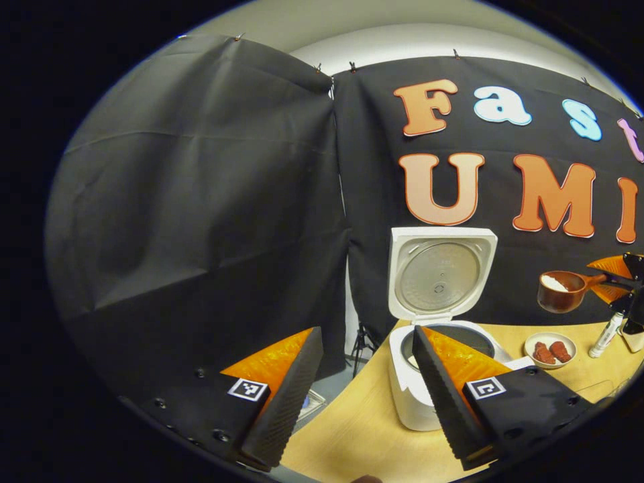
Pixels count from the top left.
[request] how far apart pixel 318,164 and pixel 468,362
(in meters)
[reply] 0.928 meters
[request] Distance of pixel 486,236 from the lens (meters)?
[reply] 0.340 meters
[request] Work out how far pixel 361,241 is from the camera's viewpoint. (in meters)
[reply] 1.012 meters
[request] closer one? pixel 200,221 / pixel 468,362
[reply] Pixel 468,362
